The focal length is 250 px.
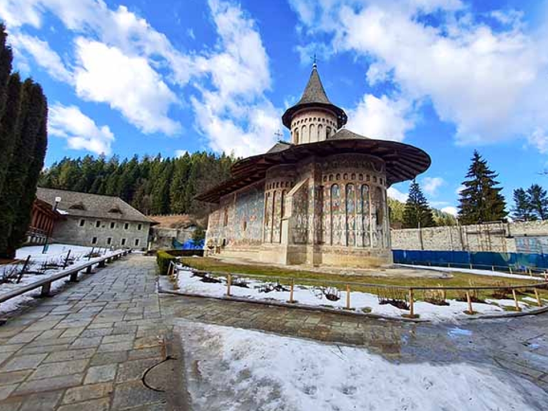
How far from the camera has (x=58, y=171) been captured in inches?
2376

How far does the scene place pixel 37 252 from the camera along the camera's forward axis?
18.3m

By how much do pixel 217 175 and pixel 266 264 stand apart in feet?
98.3

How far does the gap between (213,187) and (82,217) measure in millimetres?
21130

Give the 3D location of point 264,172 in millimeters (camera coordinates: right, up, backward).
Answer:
(-590, 2589, -19550)

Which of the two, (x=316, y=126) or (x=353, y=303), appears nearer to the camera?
(x=353, y=303)

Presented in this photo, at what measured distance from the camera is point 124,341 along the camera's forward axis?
3800 mm

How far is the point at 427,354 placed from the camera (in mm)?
3415

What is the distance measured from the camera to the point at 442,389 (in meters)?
2.48

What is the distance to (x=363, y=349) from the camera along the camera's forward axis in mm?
3488

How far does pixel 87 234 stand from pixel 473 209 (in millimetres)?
48177

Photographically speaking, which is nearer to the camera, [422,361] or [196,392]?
[196,392]

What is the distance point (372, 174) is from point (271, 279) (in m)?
10.0

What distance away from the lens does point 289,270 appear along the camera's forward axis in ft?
40.4

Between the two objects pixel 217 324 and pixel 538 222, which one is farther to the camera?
pixel 538 222

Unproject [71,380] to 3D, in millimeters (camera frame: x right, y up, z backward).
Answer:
(-2032, -1778, -2734)

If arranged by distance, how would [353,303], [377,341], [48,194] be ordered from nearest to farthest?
[377,341]
[353,303]
[48,194]

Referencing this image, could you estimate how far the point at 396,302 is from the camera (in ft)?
19.9

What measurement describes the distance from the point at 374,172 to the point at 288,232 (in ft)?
21.0

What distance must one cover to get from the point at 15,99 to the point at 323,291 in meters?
14.6

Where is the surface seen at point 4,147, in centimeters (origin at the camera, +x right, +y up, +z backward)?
(-1053, 230, -1081)

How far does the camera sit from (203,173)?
46616 millimetres

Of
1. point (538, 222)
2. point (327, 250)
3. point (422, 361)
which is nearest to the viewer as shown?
point (422, 361)
